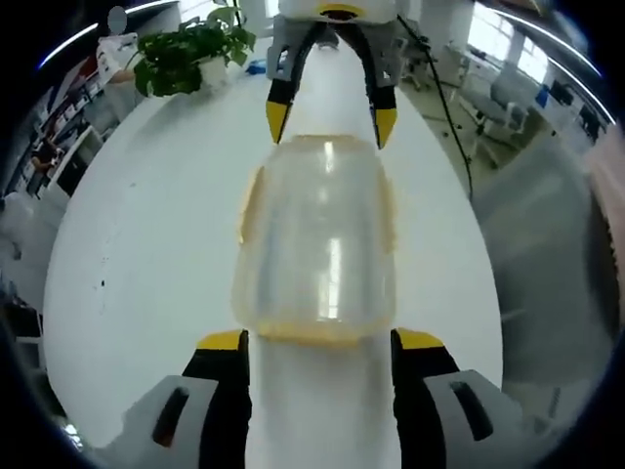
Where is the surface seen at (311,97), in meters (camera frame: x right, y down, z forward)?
(-0.017, -0.298, 0.380)

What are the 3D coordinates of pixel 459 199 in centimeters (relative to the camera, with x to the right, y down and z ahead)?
(20.3, -5.0, 24.7)

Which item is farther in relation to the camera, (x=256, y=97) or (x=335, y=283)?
(x=256, y=97)

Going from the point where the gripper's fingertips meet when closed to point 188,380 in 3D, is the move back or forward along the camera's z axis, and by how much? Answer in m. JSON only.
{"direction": "back", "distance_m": 0.071}

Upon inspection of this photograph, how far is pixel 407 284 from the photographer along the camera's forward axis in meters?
0.20

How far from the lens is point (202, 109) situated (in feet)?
1.31

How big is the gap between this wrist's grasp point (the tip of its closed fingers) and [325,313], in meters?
0.07

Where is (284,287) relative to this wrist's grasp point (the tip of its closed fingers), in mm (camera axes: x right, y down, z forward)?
(-31, 2, 72)

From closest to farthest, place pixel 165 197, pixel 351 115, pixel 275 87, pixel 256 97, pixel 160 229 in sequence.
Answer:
pixel 275 87, pixel 160 229, pixel 165 197, pixel 351 115, pixel 256 97

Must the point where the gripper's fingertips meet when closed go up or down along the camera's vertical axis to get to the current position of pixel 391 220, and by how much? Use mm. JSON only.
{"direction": "up", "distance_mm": 67}

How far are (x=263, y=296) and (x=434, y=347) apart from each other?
161 mm

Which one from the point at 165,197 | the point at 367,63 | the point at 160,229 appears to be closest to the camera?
the point at 367,63

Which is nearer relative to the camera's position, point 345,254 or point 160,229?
point 345,254

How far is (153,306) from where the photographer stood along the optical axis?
0.19 m

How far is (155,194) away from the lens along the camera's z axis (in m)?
0.27

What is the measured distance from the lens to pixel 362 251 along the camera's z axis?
212mm

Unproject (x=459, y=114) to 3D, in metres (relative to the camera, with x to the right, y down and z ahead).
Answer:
(1.570, -1.334, 1.626)

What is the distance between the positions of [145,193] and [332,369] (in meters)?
0.40

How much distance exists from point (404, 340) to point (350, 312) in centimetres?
10.1

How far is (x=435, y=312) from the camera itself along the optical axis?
182 millimetres

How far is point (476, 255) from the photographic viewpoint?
20.8 centimetres

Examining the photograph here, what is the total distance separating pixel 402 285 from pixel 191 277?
0.23 meters

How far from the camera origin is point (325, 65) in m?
0.50

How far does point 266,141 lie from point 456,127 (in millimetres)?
2077

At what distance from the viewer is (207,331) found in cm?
17.8

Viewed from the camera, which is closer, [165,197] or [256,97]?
[165,197]

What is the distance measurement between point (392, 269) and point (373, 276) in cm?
2.3
